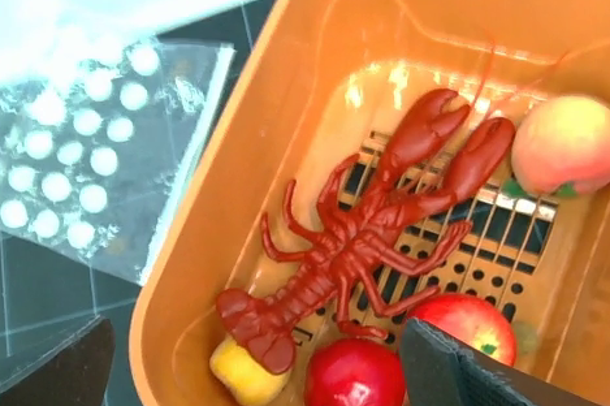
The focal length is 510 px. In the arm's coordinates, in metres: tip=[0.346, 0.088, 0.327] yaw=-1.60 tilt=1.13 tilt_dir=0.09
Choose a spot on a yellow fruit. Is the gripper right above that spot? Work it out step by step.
Yellow fruit: pixel (254, 387)
Where the gripper would land: (337, 365)
Offset right in the image ≈ -0.065 m
Offset up in the image ≈ -0.015 m
Image right, in the arm's axes = (cos(yaw), sin(yaw)) = (cos(-1.60), sin(-1.60)) = (-0.029, -1.000)
Image up, in the arm's axes = (-sin(yaw), cos(yaw)) = (1.000, -0.029)
Move = offset right × image right + offset up × image up = -0.065 × (-0.029, -1.000) + (-0.015) × (1.000, -0.029) = (-0.013, 0.065) m
Target = tip + move = (0.346, 0.088) + (-0.013, 0.065) = (0.333, 0.153) m
Length of the move = √((-0.013)² + 0.065²) = 0.066 m
Lined up (within 0.02 m)? 0.066 ≥ 0.02, so no
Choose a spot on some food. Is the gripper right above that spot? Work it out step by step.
Food: pixel (355, 384)
Where the gripper would land: (337, 365)
Offset right in the image ≈ 0.012 m
Offset up in the image ≈ -0.014 m
Image right, in the arm's axes = (cos(yaw), sin(yaw)) = (cos(-1.60), sin(-1.60)) = (-0.029, -1.000)
Image up, in the arm's axes = (-sin(yaw), cos(yaw)) = (1.000, -0.029)
Move = offset right × image right + offset up × image up = 0.012 × (-0.029, -1.000) + (-0.014) × (1.000, -0.029) = (-0.014, -0.012) m
Target = tip + move = (0.346, 0.088) + (-0.014, -0.012) = (0.332, 0.076) m
Length of the move = √((-0.014)² + (-0.012)²) = 0.018 m
Lined up (within 0.02 m)? 0.018 < 0.02, so yes
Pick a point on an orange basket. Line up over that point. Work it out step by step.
Orange basket: pixel (367, 31)
Where the gripper would land: (337, 365)
Offset right in the image ≈ 0.033 m
Offset up in the image ≈ 0.287 m
Image right, in the arm's axes = (cos(yaw), sin(yaw)) = (cos(-1.60), sin(-1.60)) = (-0.029, -1.000)
Image up, in the arm's axes = (-sin(yaw), cos(yaw)) = (1.000, -0.029)
Move = offset right × image right + offset up × image up = 0.033 × (-0.029, -1.000) + 0.287 × (1.000, -0.029) = (0.286, -0.041) m
Target = tip + move = (0.346, 0.088) + (0.286, -0.041) = (0.632, 0.047) m
Length of the move = √(0.286² + (-0.041)²) = 0.289 m
Already lined up (within 0.02 m)? 0.289 ≥ 0.02, so no
